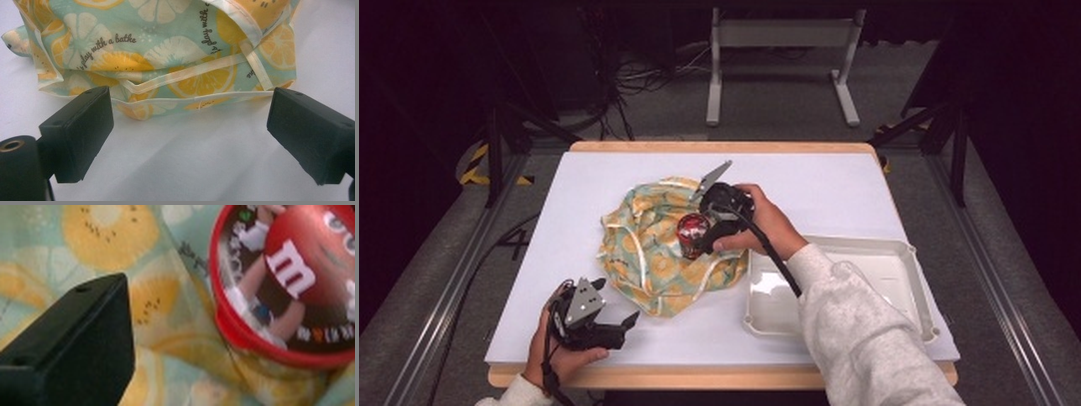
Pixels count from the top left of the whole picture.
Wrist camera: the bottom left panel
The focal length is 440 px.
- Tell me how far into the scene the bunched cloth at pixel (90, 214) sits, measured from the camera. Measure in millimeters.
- About 183 millimeters
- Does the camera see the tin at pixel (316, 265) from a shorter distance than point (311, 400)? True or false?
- True
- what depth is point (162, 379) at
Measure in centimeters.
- About 14.6 centimeters
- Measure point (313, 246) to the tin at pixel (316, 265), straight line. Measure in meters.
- About 0.006 meters
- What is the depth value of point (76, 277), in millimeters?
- About 189 millimeters
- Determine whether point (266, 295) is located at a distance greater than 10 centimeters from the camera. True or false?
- True
